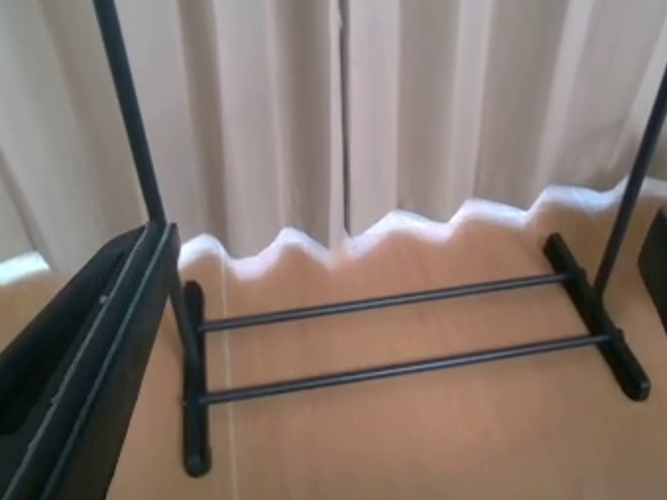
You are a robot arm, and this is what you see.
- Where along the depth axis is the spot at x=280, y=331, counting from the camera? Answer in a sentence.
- The spot at x=280, y=331 appears at a camera distance of 1.23 meters.
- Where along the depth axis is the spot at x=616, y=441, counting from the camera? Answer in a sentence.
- The spot at x=616, y=441 appears at a camera distance of 1.02 meters.
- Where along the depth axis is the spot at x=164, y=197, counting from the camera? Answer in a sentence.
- The spot at x=164, y=197 appears at a camera distance of 1.26 meters.
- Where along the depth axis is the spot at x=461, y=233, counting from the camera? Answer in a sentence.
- The spot at x=461, y=233 appears at a camera distance of 1.42 meters.
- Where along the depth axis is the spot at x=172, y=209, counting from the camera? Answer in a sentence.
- The spot at x=172, y=209 appears at a camera distance of 1.28 meters.
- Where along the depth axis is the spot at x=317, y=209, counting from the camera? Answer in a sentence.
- The spot at x=317, y=209 appears at a camera distance of 1.31 meters.
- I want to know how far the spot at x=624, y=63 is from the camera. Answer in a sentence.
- The distance between the lens and the spot at x=624, y=63 is 1.24 meters.
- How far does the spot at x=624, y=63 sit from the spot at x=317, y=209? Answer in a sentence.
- The spot at x=624, y=63 lies at a distance from the spot at x=317, y=209 of about 0.66 meters.
